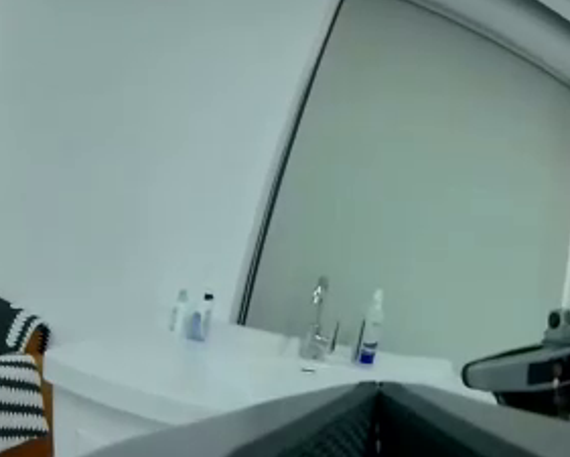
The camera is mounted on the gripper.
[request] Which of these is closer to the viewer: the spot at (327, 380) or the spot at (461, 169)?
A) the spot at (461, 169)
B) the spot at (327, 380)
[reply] B
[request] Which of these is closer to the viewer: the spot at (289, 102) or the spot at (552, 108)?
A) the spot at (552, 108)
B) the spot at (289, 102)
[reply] B
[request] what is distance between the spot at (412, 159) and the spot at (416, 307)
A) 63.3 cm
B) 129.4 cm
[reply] A
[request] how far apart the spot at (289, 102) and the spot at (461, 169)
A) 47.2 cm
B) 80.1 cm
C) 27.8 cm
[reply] B
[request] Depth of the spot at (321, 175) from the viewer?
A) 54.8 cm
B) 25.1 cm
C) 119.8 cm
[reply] C
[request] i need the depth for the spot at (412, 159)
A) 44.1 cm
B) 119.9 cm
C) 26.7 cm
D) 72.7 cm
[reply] B
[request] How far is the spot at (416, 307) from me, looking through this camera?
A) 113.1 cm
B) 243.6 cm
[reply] A
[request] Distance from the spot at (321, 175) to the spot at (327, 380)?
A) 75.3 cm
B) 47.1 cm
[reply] A
